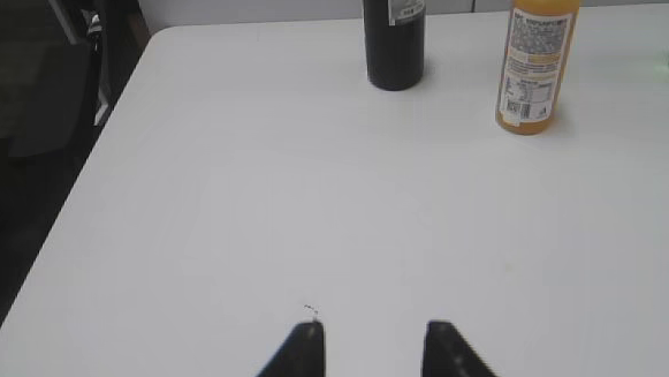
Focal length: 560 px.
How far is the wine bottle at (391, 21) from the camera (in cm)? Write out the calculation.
Real size: about 5.6 cm
Edges: (364, 21), (424, 21)
Size in pixels = 424 - 364 = 60 px
Distance from the camera = focal length * real size / size in pixels = 560 * 5.6 / 60 = 52.3 cm
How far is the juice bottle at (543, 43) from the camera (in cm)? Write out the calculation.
Real size: about 4.8 cm
Edges: (508, 34), (567, 49)
Size in pixels = sqrt((567 - 508)^2 + (49 - 34)^2) = 61 px
Distance from the camera = focal length * real size / size in pixels = 560 * 4.8 / 61 = 44.1 cm
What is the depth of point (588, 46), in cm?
61.0
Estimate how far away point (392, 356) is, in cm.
37.3
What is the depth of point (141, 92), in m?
0.583
